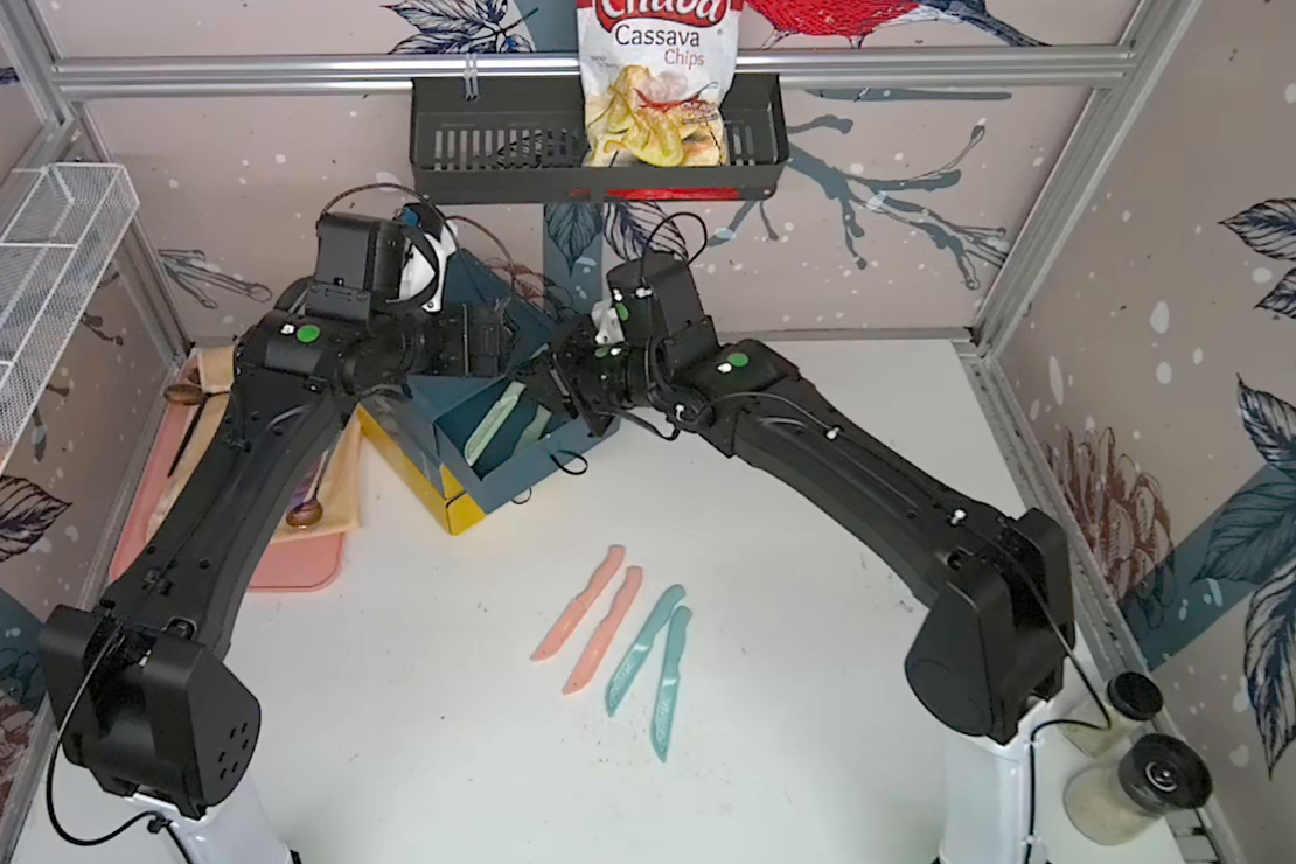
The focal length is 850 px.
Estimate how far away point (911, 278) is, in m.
1.23
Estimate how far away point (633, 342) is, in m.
0.69
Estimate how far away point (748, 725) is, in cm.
87.5
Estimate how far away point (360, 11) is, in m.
0.93
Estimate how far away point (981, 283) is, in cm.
123.3
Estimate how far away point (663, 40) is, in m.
0.84
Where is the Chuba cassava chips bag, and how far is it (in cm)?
(659, 9), 83.3 cm
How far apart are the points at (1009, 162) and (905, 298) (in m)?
0.23
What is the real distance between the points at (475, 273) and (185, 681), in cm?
64.7
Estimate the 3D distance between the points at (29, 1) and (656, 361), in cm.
76.8
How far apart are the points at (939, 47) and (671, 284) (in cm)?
56.8
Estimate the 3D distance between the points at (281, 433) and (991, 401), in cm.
102.6
